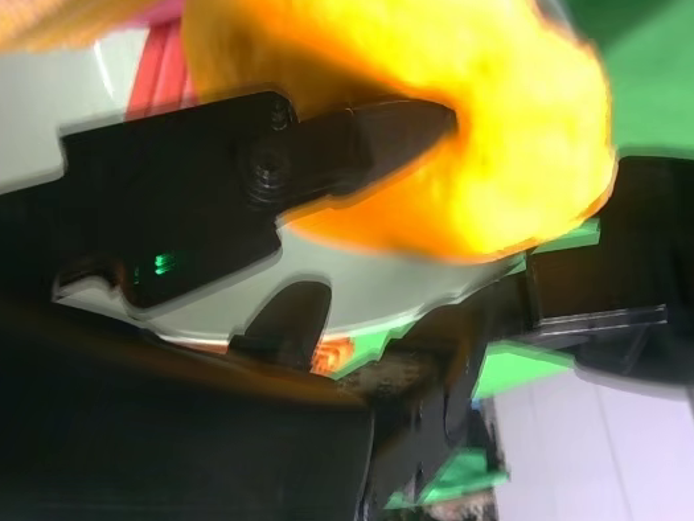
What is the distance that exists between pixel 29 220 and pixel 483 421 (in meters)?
1.160

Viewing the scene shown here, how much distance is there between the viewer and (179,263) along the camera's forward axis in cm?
7.6

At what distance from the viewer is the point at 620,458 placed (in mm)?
2055

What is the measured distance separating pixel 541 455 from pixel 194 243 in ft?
8.746

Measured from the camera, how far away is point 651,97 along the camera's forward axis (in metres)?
0.251

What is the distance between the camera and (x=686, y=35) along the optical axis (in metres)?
0.220

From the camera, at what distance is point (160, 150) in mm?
74

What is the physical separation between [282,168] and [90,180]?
0.027 metres

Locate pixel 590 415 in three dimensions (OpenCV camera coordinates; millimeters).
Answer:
(1091, 698, 2212)

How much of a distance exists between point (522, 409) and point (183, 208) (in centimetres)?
273.5

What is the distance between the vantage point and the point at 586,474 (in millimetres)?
2162

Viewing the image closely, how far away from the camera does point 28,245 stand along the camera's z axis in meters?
0.065

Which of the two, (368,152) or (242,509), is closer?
(242,509)

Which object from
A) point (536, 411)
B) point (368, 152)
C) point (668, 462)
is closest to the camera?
point (368, 152)

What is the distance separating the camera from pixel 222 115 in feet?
0.257

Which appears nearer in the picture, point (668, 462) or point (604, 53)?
point (604, 53)

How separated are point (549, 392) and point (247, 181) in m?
2.630

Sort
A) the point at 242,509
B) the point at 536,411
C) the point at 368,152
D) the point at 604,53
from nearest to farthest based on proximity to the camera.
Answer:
the point at 242,509
the point at 368,152
the point at 604,53
the point at 536,411

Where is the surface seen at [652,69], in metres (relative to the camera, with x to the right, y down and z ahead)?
(0.146, -0.092, 0.236)

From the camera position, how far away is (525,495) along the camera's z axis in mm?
2401

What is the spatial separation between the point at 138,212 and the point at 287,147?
2.4cm

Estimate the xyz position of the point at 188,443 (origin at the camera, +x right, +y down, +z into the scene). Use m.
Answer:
(-0.018, 0.021, 0.059)

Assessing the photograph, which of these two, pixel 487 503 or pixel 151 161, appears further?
pixel 487 503
